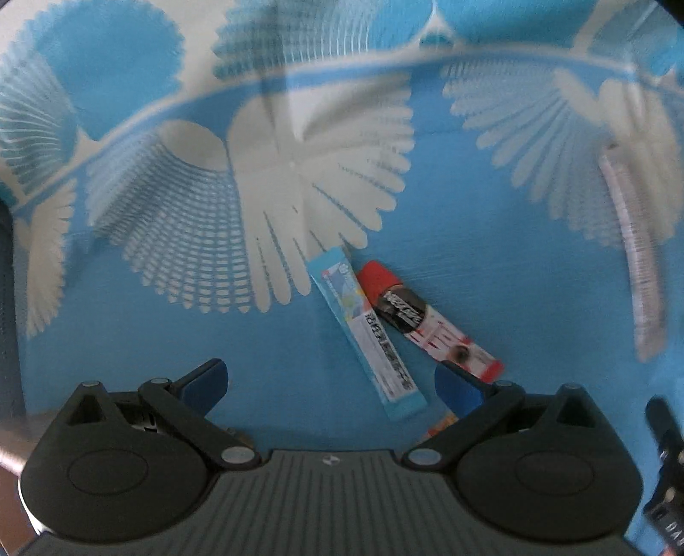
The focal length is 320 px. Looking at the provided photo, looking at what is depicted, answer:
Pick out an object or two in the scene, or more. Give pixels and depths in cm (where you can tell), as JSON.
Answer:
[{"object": "blue-and-white patterned cloth", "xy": [490, 257], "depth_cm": 16.8}, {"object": "orange wrapper", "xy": [440, 423]}, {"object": "light blue stick pack", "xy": [367, 329], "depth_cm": 17.6}, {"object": "white stick pack", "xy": [632, 264]}, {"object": "red-and-black stick pack", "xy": [424, 321], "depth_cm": 17.1}]

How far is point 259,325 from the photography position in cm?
19.1

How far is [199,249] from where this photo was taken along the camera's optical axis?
0.663ft

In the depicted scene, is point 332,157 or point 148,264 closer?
point 332,157

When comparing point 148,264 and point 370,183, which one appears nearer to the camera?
point 370,183

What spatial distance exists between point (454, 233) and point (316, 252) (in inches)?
3.22

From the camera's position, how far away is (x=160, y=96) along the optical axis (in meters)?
0.169

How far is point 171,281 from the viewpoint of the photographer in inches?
8.08

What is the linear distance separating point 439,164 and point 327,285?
0.100 meters

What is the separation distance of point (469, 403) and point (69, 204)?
0.323m

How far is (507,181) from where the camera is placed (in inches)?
6.62

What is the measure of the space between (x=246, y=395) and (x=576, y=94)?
1.049 ft

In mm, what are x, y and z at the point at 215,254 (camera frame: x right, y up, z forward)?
(-78, 21, 200)

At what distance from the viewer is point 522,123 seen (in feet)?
0.536

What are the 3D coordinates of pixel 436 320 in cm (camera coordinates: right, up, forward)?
(5.7, -2.0, 17.0)

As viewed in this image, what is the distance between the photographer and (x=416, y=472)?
5.5 centimetres

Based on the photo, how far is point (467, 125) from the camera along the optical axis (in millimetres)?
171
